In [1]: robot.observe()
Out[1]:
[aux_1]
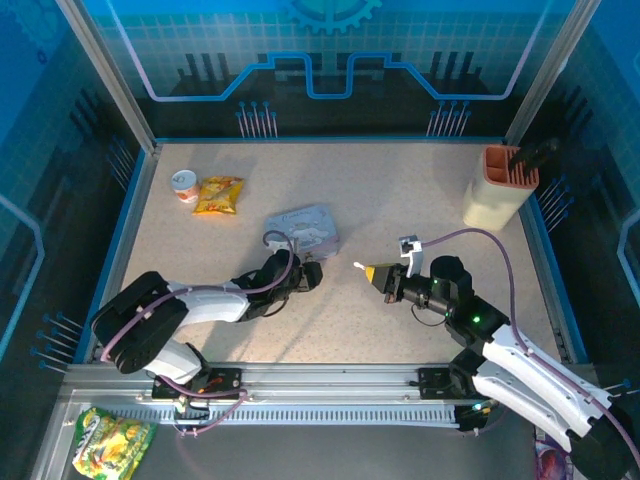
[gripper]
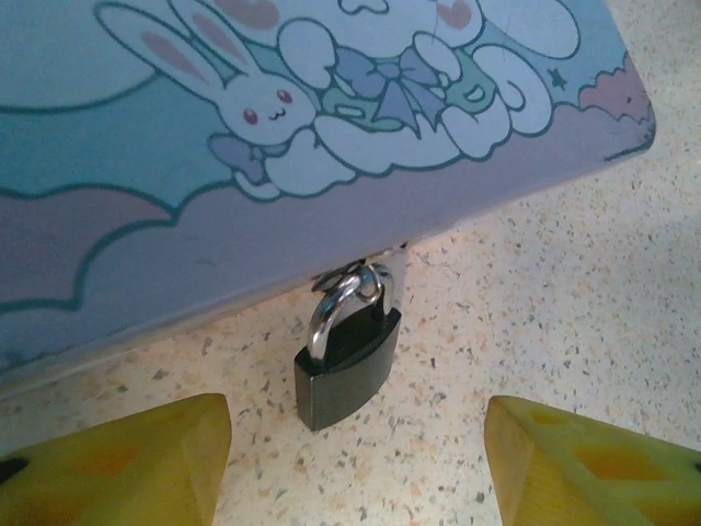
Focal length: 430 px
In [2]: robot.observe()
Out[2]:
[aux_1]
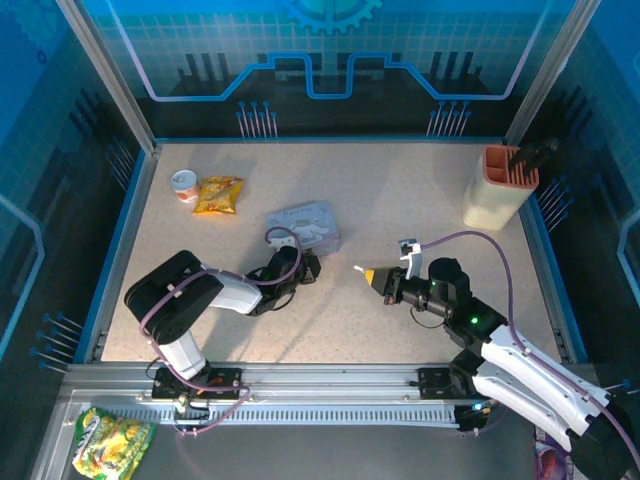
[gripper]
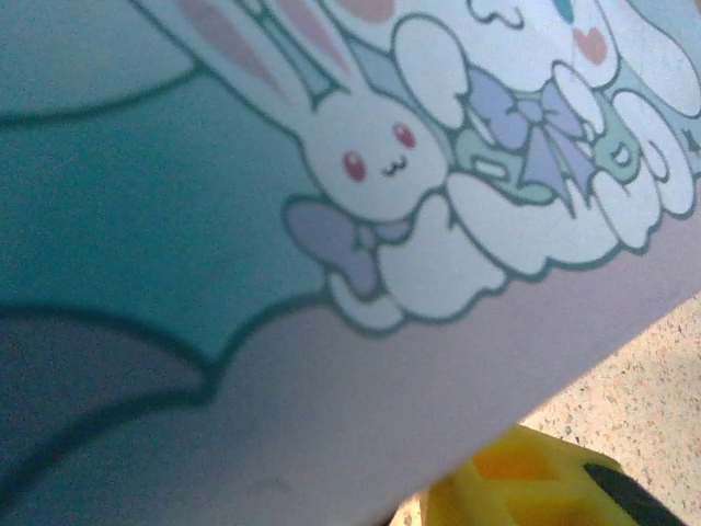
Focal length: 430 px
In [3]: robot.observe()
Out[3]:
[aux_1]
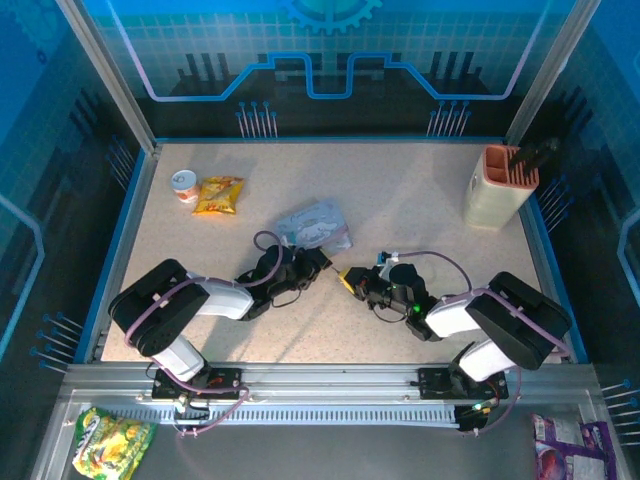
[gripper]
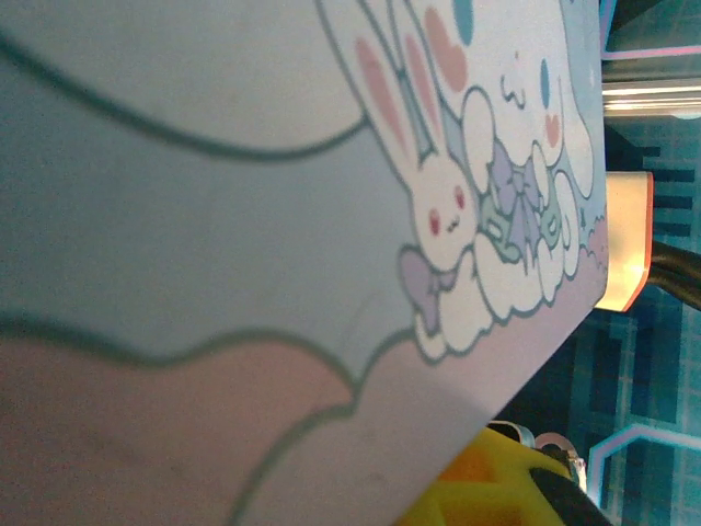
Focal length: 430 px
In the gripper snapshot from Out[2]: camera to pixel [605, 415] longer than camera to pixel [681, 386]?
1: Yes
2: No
2: No

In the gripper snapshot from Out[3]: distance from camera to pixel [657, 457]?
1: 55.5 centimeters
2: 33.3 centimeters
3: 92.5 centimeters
1: 55.5 centimeters

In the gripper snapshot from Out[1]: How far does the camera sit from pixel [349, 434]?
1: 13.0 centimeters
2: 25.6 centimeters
1: 13.0 centimeters

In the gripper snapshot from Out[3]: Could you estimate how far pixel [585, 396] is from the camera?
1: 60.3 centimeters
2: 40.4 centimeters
1: 60.3 centimeters

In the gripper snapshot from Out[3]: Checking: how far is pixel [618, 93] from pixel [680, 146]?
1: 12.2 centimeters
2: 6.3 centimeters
1: 12.2 centimeters

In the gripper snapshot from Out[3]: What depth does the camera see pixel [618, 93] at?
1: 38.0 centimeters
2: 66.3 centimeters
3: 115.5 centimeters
2: 66.3 centimeters

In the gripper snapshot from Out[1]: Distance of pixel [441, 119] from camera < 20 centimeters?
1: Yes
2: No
1: Yes

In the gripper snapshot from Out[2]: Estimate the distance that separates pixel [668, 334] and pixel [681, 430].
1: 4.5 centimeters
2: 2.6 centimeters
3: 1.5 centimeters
1: 4.5 centimeters

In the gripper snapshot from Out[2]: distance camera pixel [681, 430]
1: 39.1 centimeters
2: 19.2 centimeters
2: 19.2 centimeters

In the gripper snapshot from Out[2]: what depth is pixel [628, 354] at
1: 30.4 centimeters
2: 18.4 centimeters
2: 18.4 centimeters

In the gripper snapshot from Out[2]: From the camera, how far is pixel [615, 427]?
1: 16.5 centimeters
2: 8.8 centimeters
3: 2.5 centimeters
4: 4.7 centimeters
1: 16.5 centimeters

